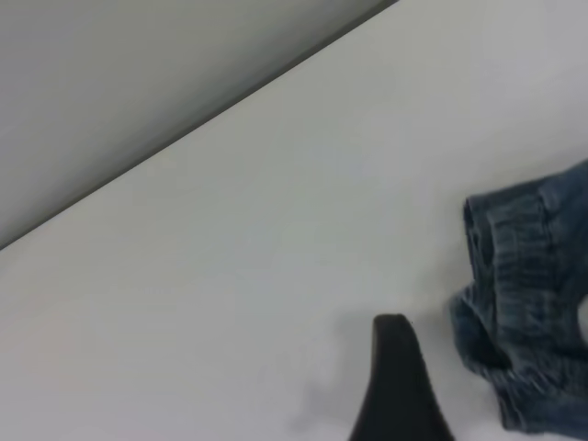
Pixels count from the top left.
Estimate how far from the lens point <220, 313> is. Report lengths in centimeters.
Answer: 50.0 centimeters
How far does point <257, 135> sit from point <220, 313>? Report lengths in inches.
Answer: 7.0 inches
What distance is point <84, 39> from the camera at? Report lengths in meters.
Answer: 0.475 meters
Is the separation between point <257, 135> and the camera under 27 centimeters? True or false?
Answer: false
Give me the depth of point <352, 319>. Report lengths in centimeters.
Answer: 46.3 centimeters
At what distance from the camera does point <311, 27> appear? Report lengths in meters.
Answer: 0.603 meters
